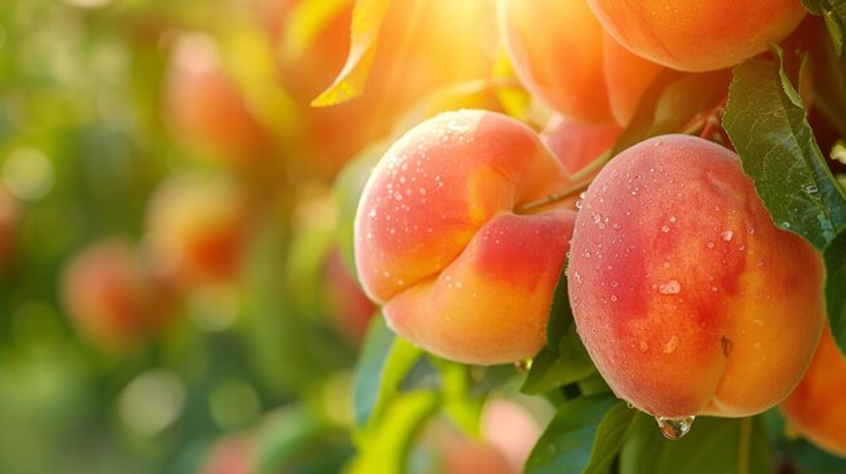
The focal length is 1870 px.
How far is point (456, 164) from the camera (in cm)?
49.7
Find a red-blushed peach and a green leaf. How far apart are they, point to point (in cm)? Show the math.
Red-blushed peach: pixel (692, 284), depth ~ 45.0 cm
Green leaf: pixel (558, 349), depth ~ 49.6 cm
Gap across the image ~ 3.4 cm
Depth gap = 49.6 - 45.0 = 4.6 cm
Total distance = sqrt(gap across the image**2 + depth gap**2) = sqrt(3.4**2 + 4.6**2) = 5.7 cm
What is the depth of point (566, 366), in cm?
50.4
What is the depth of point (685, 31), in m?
0.47
